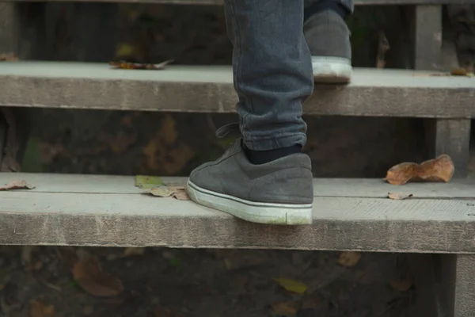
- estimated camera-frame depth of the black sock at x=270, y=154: 180.5 cm
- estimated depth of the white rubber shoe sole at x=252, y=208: 181.1 cm
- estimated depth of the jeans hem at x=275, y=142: 178.2 cm
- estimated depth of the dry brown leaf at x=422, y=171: 214.6 cm
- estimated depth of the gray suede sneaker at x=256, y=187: 180.4 cm
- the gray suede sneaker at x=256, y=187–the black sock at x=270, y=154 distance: 6.2 cm
